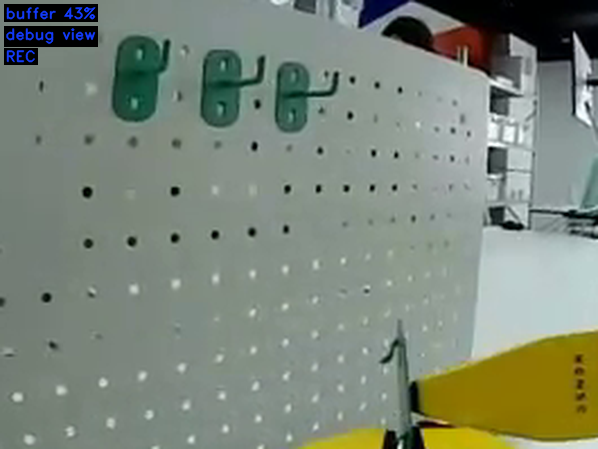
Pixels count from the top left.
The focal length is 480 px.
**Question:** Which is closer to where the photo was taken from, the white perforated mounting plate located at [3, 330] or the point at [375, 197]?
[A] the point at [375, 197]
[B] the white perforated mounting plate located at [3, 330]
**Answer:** B

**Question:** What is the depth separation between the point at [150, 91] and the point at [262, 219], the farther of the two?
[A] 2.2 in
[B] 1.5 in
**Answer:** A

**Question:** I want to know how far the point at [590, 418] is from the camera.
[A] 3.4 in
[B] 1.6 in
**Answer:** A

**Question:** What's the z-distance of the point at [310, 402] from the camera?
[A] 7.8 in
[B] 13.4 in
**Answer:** B

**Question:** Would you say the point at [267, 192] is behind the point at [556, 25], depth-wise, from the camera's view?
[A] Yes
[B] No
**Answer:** B

